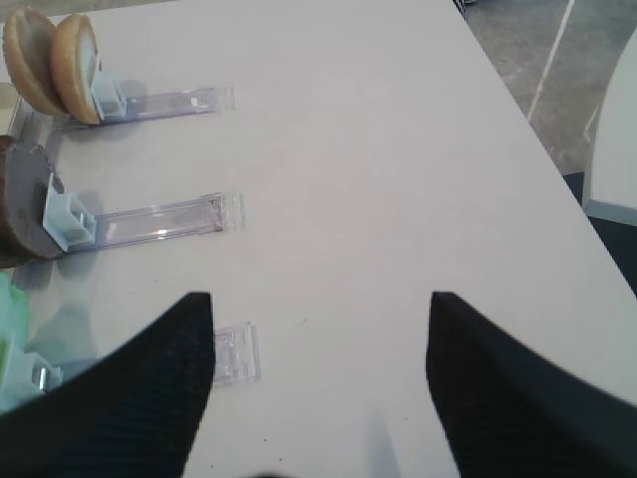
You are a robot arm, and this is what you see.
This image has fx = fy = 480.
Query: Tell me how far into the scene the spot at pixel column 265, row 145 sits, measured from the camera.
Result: approx. 41.6 centimeters
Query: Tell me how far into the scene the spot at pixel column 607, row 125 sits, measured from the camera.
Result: approx. 43.7 centimeters
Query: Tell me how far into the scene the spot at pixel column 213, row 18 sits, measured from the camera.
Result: approx. 53.2 centimeters
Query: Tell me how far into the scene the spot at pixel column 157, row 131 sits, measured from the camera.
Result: approx. 42.5 centimeters
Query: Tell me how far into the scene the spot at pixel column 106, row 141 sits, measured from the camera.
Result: approx. 41.6 centimeters
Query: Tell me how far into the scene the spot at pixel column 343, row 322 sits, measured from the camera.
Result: approx. 31.7 centimeters
